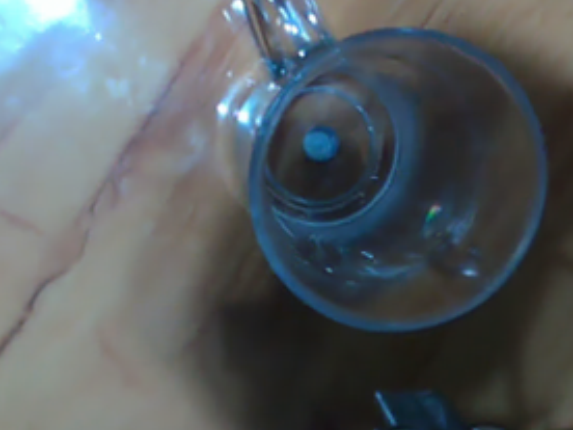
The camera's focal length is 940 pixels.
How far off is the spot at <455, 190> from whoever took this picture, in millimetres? 355 mm.
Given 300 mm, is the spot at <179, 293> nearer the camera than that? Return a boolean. false
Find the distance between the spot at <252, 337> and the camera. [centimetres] About 41.7 cm from the camera.
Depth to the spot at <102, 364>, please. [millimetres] Looks like 407 mm.
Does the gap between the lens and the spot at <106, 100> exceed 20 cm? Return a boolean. true
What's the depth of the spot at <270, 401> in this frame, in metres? It's about 0.422 m away.
